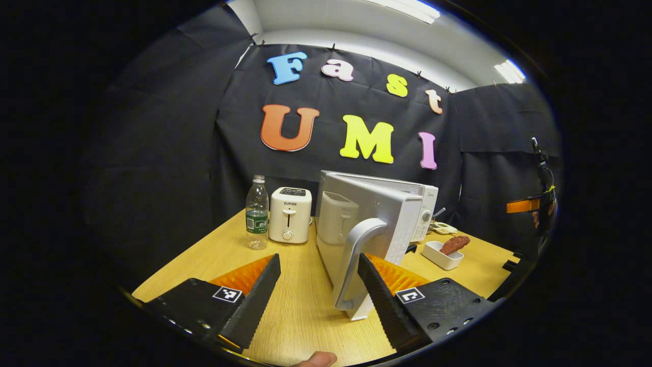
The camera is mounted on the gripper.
Question: Camera-to-drumstick at pixel [455, 244] range? Reply in plain English.
Answer: About 34.0 centimeters.

Question: Which lies at the greater depth: pixel [362, 290] or the white toaster at pixel [289, 214]? Reply in plain English.
Answer: The farther one is the white toaster at pixel [289, 214].

Question: farther from camera: pixel [190, 158] than pixel [410, 257]?
Answer: yes

Question: Judging from the image, how far is the drumstick at pixel [455, 244] from the white toaster at pixel [289, 214]? Reply in plain English.
Answer: About 50.7 centimeters.

Question: Roughly how far is pixel [238, 234] from pixel [333, 167] in the actual scene? Reply in plain English.
Answer: I'd say 59.6 centimeters.

Question: What is the depth value of pixel [238, 234]? Reply in plain English.
Answer: Its depth is about 43.1 centimeters.

Question: What's the distance between pixel [412, 77] and pixel [362, 290]? Reply in plain English.
Answer: I'd say 153.1 centimeters.

Question: the depth at pixel [412, 77]? Reply in plain English.
Answer: Somewhere near 88.7 centimeters.

